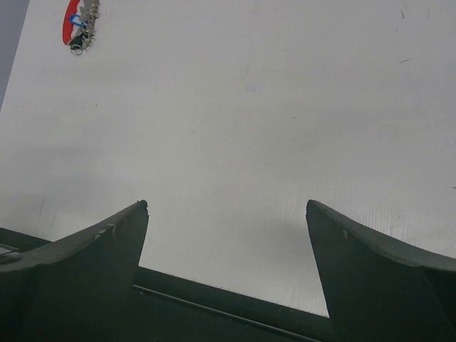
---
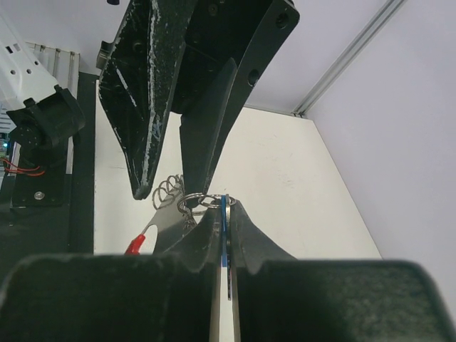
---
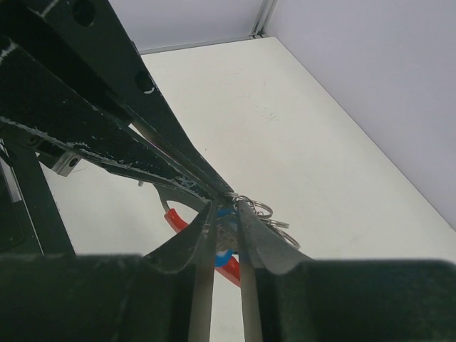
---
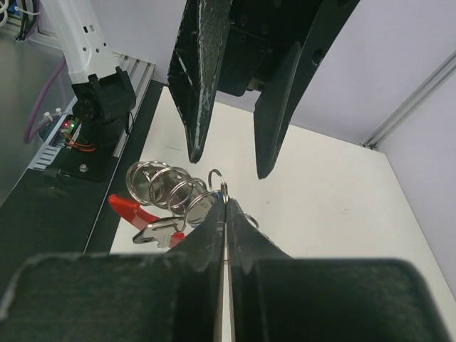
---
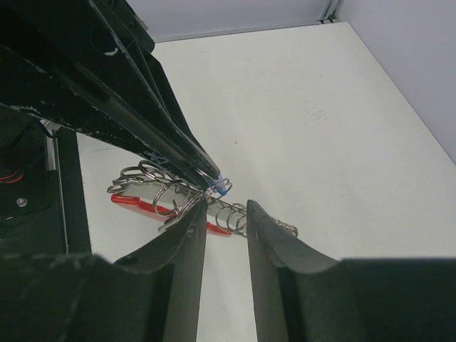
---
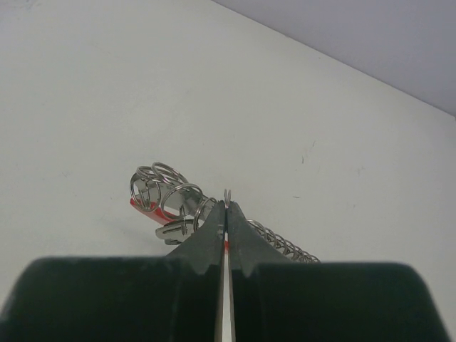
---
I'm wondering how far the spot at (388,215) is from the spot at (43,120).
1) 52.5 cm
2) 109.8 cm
1) 52.5 cm
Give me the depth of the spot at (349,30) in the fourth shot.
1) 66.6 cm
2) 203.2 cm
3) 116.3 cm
1) 66.6 cm
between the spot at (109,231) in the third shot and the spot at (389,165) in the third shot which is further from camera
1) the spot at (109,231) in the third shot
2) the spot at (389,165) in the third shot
2) the spot at (389,165) in the third shot
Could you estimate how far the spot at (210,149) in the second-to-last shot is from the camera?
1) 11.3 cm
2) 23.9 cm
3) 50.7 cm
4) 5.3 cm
3) 50.7 cm
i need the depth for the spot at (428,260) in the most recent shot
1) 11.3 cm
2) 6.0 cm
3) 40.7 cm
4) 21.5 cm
3) 40.7 cm
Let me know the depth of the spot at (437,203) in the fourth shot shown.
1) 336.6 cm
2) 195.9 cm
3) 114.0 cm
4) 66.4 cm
4) 66.4 cm
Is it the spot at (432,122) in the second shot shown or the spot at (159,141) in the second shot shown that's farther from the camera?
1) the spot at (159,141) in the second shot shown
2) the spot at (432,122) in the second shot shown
2) the spot at (432,122) in the second shot shown
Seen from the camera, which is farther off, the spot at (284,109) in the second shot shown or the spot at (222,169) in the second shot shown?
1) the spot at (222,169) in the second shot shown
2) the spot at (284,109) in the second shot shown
2) the spot at (284,109) in the second shot shown
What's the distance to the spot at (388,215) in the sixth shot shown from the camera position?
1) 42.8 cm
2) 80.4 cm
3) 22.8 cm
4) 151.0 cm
1) 42.8 cm
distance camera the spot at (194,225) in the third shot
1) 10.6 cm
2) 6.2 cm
1) 10.6 cm
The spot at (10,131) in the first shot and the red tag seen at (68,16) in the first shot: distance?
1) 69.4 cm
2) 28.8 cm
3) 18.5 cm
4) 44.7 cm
2) 28.8 cm
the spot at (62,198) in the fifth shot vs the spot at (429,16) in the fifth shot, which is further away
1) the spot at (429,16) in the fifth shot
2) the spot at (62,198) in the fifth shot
1) the spot at (429,16) in the fifth shot
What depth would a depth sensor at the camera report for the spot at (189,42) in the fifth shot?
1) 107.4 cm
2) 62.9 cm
2) 62.9 cm
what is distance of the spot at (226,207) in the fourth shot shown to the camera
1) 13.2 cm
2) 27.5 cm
1) 13.2 cm
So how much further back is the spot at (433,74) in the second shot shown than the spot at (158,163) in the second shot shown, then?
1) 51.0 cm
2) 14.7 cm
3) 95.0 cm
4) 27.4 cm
1) 51.0 cm
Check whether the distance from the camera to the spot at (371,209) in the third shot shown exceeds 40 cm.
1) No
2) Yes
2) Yes
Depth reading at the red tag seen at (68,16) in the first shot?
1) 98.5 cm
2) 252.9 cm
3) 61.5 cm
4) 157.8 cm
3) 61.5 cm
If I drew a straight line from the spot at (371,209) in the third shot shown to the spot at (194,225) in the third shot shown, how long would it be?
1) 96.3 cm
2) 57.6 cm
2) 57.6 cm
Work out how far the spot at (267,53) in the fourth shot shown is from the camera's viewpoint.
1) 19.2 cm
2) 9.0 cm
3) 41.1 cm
1) 19.2 cm
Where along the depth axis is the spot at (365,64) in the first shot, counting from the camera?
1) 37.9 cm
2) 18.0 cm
1) 37.9 cm
